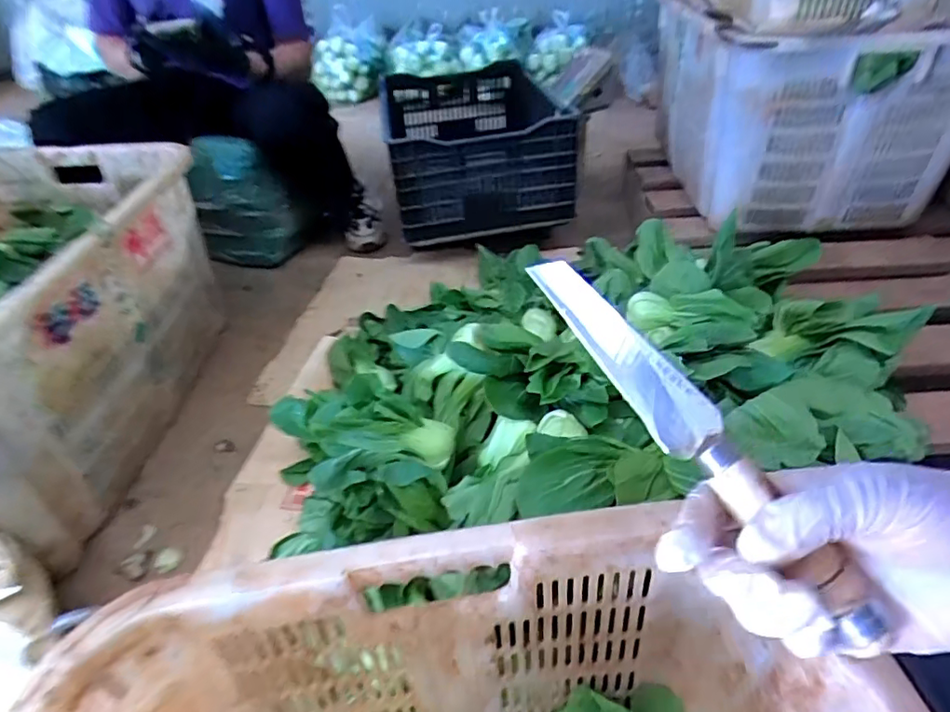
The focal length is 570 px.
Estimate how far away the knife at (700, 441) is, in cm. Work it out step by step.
Edge pixels: (540, 264), (882, 650)
True size across the line of sight ≈ 22.1 cm
Apparent size = √((882 - 540)² + (650 - 264)²) = 516 px
Depth = focal length × true size / apparent size = 570 × 22.1 / 516 = 24.4 cm
